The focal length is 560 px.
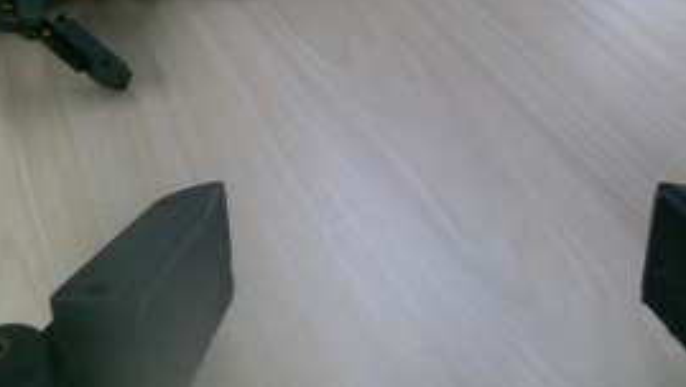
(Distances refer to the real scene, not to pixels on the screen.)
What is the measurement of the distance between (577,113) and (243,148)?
5.81 inches

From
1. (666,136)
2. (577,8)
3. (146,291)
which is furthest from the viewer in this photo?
(577,8)

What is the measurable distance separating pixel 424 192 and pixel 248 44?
13.4 cm

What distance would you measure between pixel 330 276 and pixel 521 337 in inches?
2.80

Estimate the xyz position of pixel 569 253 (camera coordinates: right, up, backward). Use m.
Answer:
(0.083, -0.022, -0.196)

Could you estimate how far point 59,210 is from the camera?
246mm

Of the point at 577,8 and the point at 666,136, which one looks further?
the point at 577,8

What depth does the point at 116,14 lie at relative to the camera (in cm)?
33.0

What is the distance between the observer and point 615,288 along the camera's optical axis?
0.186m

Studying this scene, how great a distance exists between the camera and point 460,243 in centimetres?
20.6

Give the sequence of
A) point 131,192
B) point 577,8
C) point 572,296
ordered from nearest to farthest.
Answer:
1. point 572,296
2. point 131,192
3. point 577,8

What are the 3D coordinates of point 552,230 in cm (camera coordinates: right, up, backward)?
(7.9, -1.4, -20.2)

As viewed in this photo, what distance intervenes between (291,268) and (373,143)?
0.217ft

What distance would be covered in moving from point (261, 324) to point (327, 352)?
0.087 ft

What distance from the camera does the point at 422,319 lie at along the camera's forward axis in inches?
7.55

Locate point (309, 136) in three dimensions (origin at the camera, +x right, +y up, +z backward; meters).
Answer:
(-0.014, 0.026, -0.249)

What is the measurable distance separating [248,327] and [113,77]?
0.146m

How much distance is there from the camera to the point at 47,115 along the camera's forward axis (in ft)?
0.935

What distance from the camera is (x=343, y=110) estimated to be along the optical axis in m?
0.255

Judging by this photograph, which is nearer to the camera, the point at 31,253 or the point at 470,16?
the point at 31,253

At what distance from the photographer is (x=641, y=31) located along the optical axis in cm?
25.5

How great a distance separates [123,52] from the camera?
306 mm

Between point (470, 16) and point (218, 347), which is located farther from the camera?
point (470, 16)
